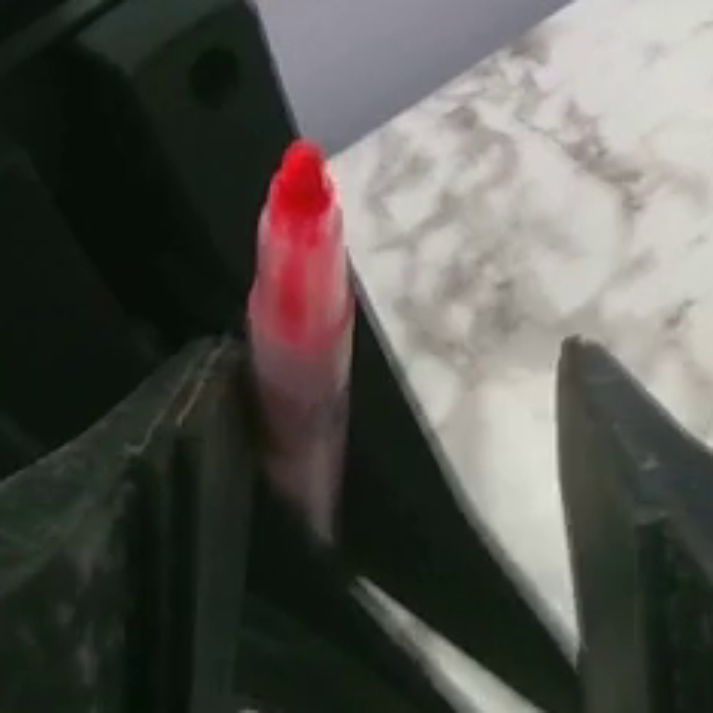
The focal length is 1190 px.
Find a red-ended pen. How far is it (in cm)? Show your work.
Position in the image: (301, 292)
Edges: (249, 336), (349, 341)
Apparent size = sqrt((349 - 249)^2 + (341 - 336)^2) = 100 px
Actual size: about 1.1 cm
Depth = focal length * actual size / apparent size = 1190 * 1.1 / 100 = 13.1 cm
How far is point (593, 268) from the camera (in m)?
0.505
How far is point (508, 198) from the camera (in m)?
0.569
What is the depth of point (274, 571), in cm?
15.3
